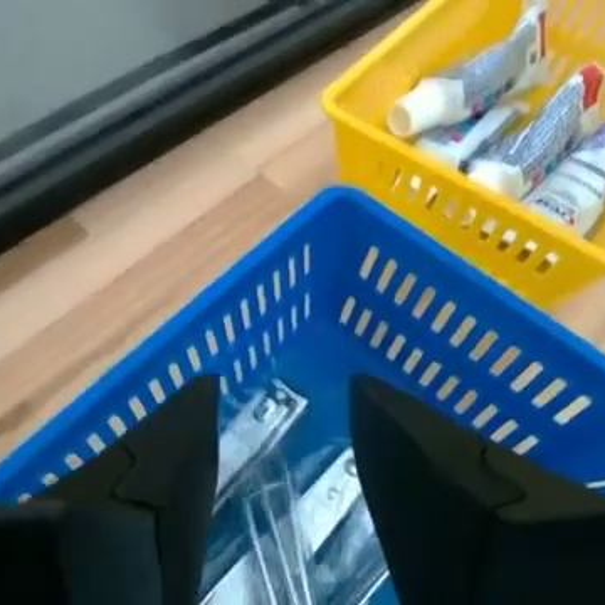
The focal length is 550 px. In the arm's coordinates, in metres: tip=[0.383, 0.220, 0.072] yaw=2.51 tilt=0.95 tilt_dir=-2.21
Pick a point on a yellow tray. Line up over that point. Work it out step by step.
Yellow tray: at (486, 244)
Where the gripper would land: (268, 500)
Gap right in the image ≈ 0.074 m
Gap up in the image ≈ 0.074 m
Image right, in the arm's axes = (cos(yaw), sin(yaw)) = (cos(2.51), sin(2.51)) = (-0.807, 0.590)
Image up, in the arm's axes = (-sin(yaw), cos(yaw)) = (-0.590, -0.807)
Move = gap right × image right + gap up × image up = 0.074 × (-0.807, 0.590) + 0.074 × (-0.590, -0.807) = (-0.103, -0.016) m
New position = tip + move = (0.383, 0.220) + (-0.103, -0.016) = (0.280, 0.204) m
Distance to move = √((-0.103)² + (-0.016)²) = 0.104 m
Lined up to begin with (within 0.02 m)? 0.104 ≥ 0.02, so no
